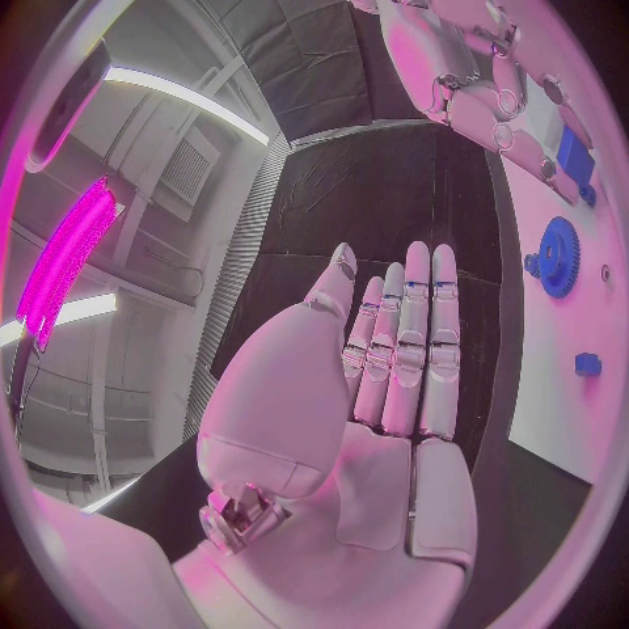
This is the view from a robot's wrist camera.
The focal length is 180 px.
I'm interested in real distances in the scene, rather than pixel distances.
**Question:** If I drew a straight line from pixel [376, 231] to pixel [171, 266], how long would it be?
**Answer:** Estimated: 193.1 cm.

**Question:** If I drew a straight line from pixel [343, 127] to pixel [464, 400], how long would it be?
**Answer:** Estimated: 149.4 cm.

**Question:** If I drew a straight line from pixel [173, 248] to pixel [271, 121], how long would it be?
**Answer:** Estimated: 159.3 cm.

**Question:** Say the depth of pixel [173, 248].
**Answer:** Close to 146.9 cm.

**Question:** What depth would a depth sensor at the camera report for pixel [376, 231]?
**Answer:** Somewhere near 75.9 cm.

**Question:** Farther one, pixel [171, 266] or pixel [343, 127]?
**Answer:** Looks like pixel [171, 266].

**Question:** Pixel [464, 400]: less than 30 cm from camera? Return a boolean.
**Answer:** false

